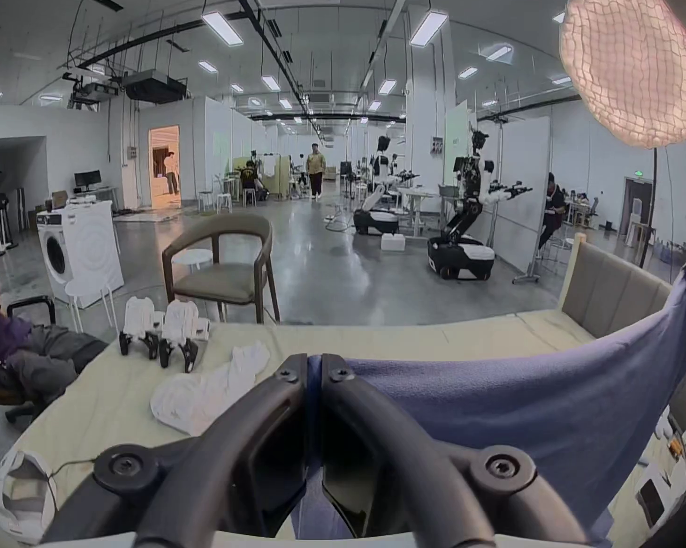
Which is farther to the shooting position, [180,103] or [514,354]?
[180,103]

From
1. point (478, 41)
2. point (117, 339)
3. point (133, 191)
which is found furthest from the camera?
point (133, 191)

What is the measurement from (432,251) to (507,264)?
3.956 ft

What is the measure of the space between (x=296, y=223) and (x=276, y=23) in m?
5.177

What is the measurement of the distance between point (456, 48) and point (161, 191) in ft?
29.422

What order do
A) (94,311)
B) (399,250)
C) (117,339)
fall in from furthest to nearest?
1. (399,250)
2. (94,311)
3. (117,339)

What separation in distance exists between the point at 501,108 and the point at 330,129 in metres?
5.672

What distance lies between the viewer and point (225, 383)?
64.7cm

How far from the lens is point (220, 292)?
4.158 feet

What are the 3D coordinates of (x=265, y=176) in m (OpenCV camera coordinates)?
(-2.097, -2.661, 6.723)

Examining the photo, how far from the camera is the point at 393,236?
3.496 metres

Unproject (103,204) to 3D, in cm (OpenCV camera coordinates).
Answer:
(-208.6, -54.7, 162.4)

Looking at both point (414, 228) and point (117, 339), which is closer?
point (117, 339)

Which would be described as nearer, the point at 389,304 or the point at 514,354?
the point at 514,354

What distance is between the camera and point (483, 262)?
8.323ft

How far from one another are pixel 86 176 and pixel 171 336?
23.426 ft

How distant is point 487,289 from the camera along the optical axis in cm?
245.7

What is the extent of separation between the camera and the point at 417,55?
4.514 m

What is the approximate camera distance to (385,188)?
3.905 meters

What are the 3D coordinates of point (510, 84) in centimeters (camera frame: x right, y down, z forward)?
(553.0, -566.2, 584.7)

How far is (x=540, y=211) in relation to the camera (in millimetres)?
2286

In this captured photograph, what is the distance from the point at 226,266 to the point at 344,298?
3.469 feet

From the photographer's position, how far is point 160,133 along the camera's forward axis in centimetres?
537.8
